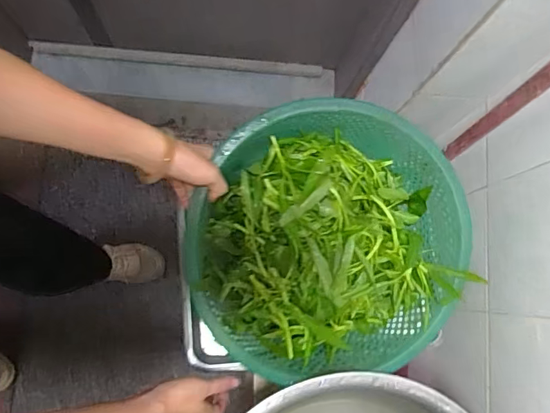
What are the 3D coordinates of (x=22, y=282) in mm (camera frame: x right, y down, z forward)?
(-497, 150, 922)

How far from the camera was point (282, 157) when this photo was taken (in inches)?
22.99

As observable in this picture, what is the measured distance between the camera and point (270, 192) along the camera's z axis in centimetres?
58.2

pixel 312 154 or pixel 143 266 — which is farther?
pixel 143 266

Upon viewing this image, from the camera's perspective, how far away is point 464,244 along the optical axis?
591mm

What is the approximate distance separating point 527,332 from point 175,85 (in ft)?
3.403

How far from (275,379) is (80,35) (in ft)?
3.101

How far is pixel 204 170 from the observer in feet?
1.696

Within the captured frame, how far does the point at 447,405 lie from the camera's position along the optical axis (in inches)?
22.87

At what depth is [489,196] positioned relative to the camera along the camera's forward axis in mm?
754

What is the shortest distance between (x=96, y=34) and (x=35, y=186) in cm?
38.9

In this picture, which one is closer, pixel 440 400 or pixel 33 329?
pixel 440 400

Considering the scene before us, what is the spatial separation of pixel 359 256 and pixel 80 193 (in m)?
0.843

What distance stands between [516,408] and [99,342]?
949 millimetres

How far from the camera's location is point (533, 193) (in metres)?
0.646

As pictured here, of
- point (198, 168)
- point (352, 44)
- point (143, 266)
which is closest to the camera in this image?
point (198, 168)

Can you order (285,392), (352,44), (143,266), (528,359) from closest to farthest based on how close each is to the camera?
(285,392) < (528,359) < (352,44) < (143,266)

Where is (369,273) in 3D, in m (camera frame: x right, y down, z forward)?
(0.115, 0.082, 0.570)

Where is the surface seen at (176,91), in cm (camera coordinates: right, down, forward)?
(-27.4, -31.9, 131.7)

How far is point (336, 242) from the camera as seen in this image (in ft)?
1.818

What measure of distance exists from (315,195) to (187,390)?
0.283m

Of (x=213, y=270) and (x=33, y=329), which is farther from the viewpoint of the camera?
(x=33, y=329)

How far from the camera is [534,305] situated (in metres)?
0.618
